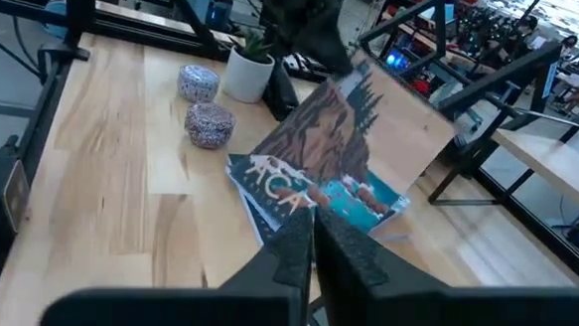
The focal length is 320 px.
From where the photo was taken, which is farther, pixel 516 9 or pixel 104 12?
pixel 516 9

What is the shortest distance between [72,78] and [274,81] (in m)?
0.301

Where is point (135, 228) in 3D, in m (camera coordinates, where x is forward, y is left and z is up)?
(0.285, 0.138, -0.058)

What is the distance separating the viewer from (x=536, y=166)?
392 millimetres

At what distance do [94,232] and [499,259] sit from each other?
0.511 m

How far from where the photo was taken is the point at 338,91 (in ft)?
1.227

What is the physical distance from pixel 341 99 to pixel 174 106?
0.244 metres

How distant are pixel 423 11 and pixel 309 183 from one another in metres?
0.518

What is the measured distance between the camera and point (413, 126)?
326 mm

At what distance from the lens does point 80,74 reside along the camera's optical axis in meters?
0.442

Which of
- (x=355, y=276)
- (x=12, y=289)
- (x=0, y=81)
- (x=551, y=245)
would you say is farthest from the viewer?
(x=0, y=81)

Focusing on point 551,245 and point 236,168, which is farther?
point 551,245

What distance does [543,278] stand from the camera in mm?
466

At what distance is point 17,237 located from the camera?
0.242 m

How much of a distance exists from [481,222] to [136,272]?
51.8cm

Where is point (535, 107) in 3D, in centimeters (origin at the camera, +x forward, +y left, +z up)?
(57.1, -43.6, 9.8)

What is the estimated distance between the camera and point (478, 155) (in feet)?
2.029

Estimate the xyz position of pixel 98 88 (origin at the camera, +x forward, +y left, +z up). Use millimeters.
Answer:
(430, 258, 100)

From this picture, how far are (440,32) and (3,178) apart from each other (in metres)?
0.747

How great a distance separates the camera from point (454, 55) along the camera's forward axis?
3.000 metres

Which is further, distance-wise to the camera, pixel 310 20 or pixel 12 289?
pixel 310 20

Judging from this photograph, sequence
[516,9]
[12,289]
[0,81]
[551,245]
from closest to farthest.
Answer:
[12,289]
[551,245]
[0,81]
[516,9]

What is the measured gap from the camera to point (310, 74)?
747 millimetres
